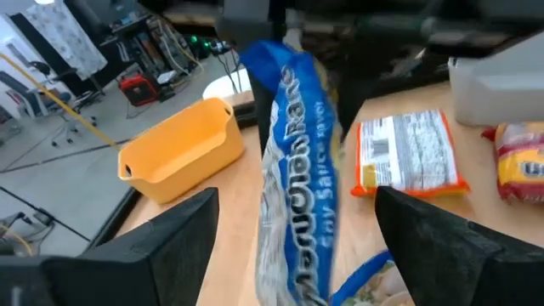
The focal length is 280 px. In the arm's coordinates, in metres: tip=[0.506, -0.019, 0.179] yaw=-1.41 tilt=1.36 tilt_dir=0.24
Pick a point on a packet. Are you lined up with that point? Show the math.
Packet: pixel (405, 141)
Going straight down, the gripper lands at: (299, 203)
Gap right in the picture ≈ 0.104 m
Gap up in the picture ≈ 0.196 m
Picture right, in the arm's axes = (cos(yaw), sin(yaw)) = (cos(-1.41), sin(-1.41)) = (0.160, -0.987)
Picture up, in the arm's axes = (-sin(yaw), cos(yaw)) = (0.987, 0.160)
Move = gap right * picture right + gap up * picture up = 0.104 * (0.160, -0.987) + 0.196 * (0.987, 0.160) = (0.210, -0.071) m
New position = tip + move = (0.506, -0.019) + (0.210, -0.071) = (0.716, -0.090) m
Distance to move = sqrt(0.210^2 + (-0.071)^2) = 0.222 m
Lined up (within 0.02 m)? 0.222 >= 0.02, so no
